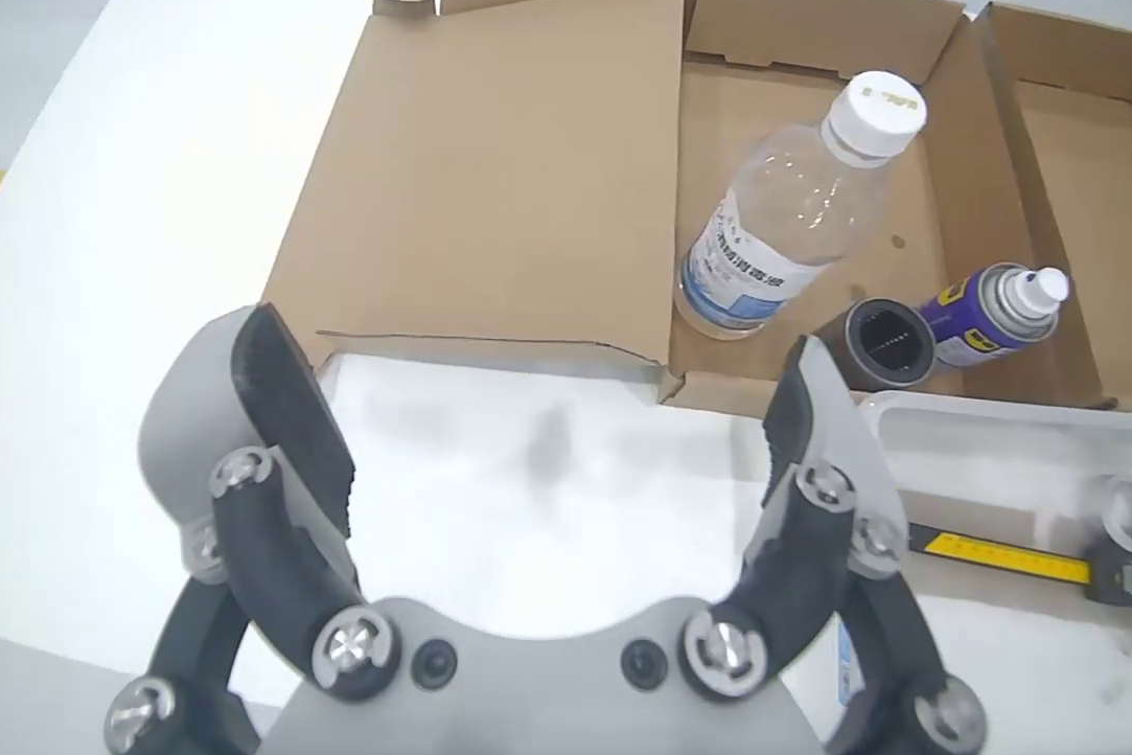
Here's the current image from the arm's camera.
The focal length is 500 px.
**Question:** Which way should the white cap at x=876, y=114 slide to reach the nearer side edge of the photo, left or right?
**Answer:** right

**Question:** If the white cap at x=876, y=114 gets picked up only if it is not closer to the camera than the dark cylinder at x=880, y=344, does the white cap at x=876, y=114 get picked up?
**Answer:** no

